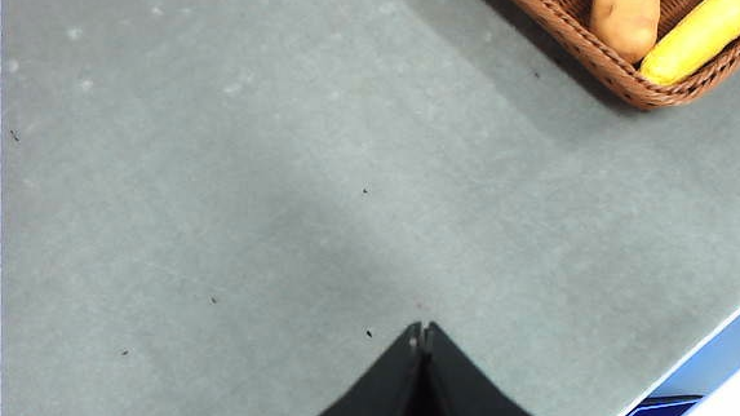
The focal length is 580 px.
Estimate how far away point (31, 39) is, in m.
0.58
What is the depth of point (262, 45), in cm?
56.1
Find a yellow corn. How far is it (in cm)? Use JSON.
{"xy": [727, 12], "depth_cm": 46.1}
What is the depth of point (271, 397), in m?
0.42
